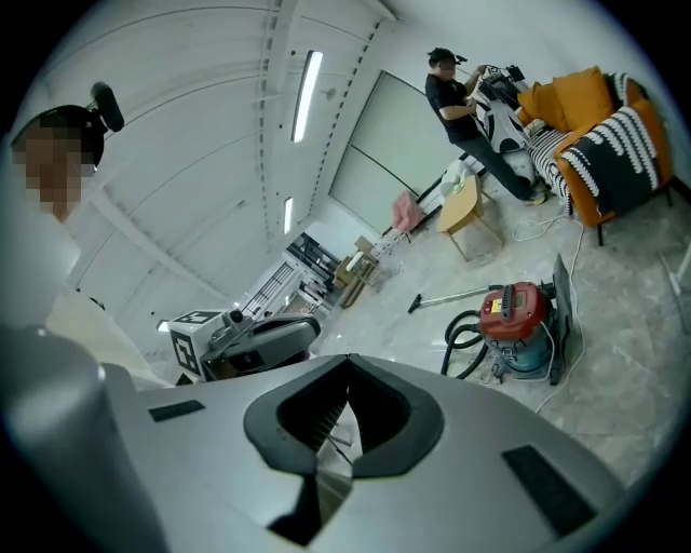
Question: I'm trying to tell which is farther from the camera, the point at (315,278) or the point at (465,173).
Answer: point at (315,278)

Question: camera to the point at (230,279) distance pls
I need it in m. No need to be exact.
Answer: 3.4

Question: Which is closer to the camera if you compare the point at (447,278) and the point at (334,322)?
Answer: point at (447,278)

Question: Work out whether the point at (371,167) or the point at (284,291) is the more distant one.
Answer: point at (284,291)

Question: Work out how far the point at (230,279) is from the point at (371,167). I need it in m. No need to be exact.
Answer: 4.2

